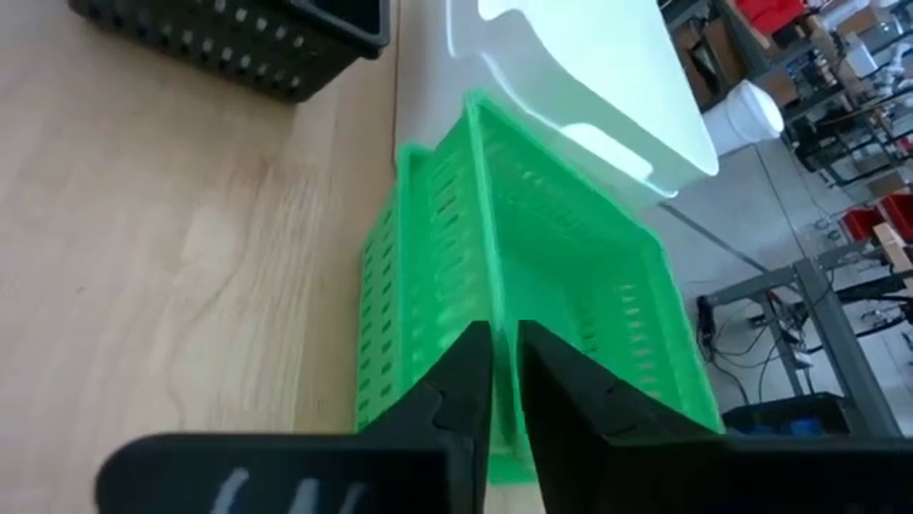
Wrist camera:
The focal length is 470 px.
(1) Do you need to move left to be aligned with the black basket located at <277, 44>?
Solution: Yes.
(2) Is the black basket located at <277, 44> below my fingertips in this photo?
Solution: No.
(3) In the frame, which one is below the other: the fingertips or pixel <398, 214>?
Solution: The fingertips.
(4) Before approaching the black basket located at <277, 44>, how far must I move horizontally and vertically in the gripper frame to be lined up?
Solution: Left by 7.6 cm / up by 7.0 cm.
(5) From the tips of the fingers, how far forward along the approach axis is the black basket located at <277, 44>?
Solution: Approximately 8.9 cm.
